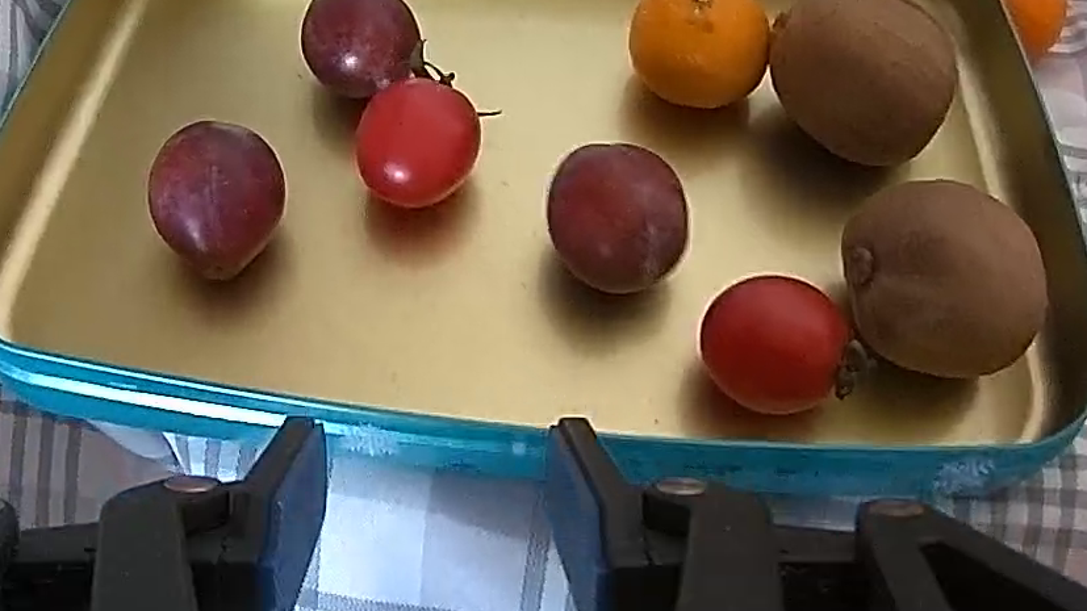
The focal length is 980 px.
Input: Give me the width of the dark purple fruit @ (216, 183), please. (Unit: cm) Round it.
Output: Approximately 4 centimetres.
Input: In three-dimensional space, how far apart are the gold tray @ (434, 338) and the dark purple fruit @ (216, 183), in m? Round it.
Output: Approximately 0.07 metres.
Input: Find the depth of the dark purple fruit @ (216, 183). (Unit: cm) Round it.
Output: Approximately 25 centimetres.
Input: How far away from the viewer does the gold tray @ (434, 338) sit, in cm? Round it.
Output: Approximately 26 centimetres.
